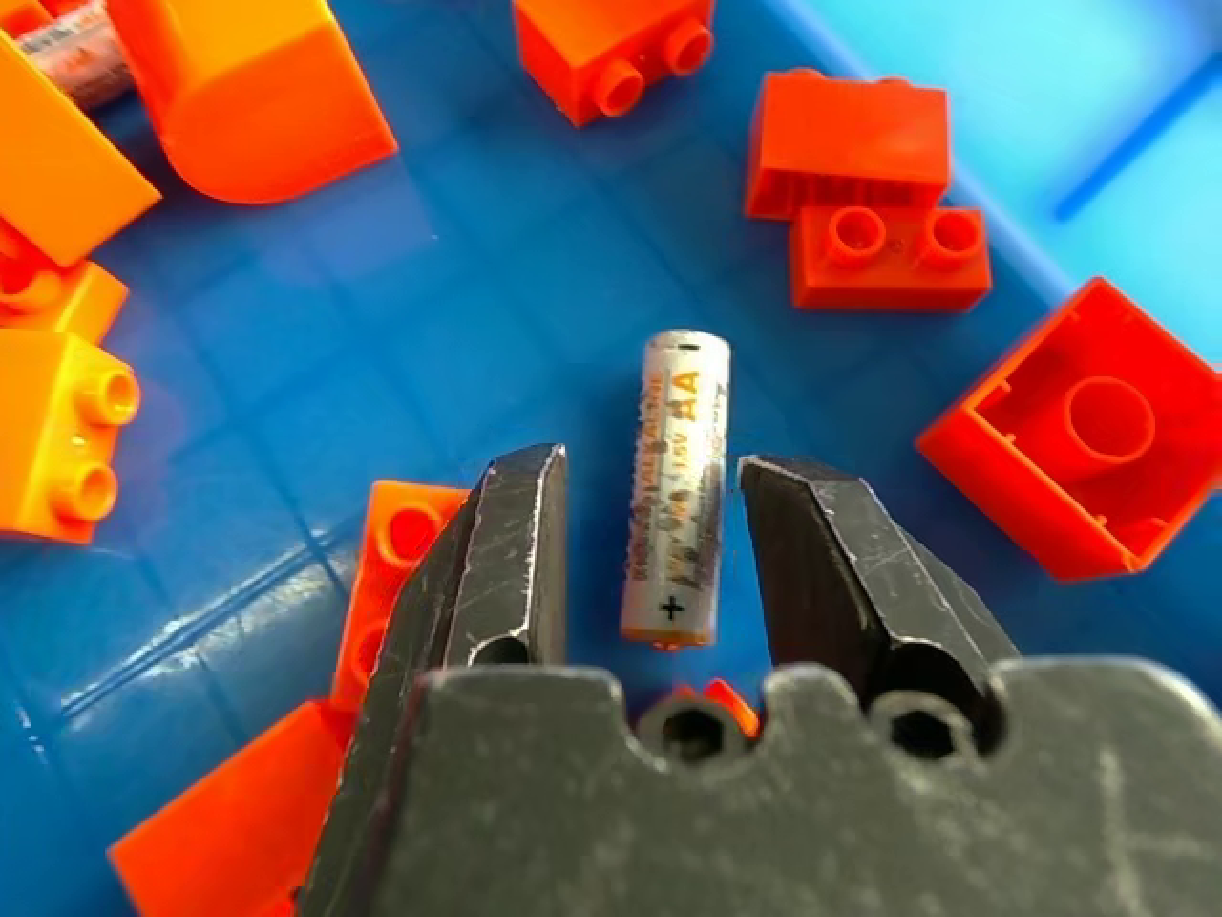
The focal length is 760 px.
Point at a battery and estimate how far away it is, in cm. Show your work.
Location: (682, 484)
Edges: (667, 646), (685, 331)
Size in pixels = sqrt((685 - 667)^2 + (646 - 331)^2) = 316 px
Real size ≈ 4.9 cm
Depth = focal length * real size / size in pixels = 760 * 4.9 / 316 = 11.8 cm
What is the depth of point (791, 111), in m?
0.126
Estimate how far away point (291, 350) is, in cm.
13.9
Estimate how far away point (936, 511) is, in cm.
12.3
